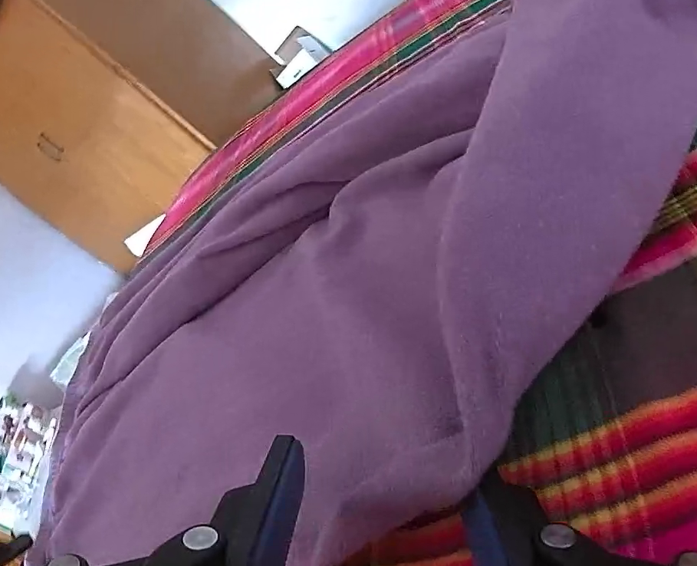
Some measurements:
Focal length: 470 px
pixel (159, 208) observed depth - 1397 millimeters
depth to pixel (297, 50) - 1420 millimeters
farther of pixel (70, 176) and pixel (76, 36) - pixel (70, 176)
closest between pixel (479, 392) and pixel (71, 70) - pixel (479, 392)
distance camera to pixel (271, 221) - 260 millimeters
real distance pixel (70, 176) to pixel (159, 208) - 345 millimeters
